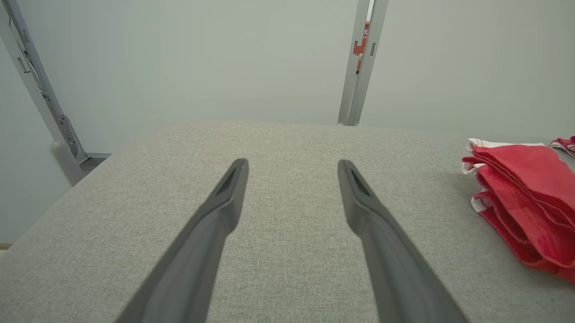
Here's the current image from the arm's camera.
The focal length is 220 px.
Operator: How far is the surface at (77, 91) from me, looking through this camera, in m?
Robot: About 0.704 m from the camera.
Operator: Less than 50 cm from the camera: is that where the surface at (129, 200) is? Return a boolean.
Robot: true
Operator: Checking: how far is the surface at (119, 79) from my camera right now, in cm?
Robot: Looks like 68.6 cm.
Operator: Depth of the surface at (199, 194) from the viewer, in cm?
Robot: Close to 26.8 cm.
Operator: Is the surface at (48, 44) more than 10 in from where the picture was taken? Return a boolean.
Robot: true
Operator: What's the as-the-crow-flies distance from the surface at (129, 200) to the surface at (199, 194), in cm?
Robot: The distance is about 8.3 cm.
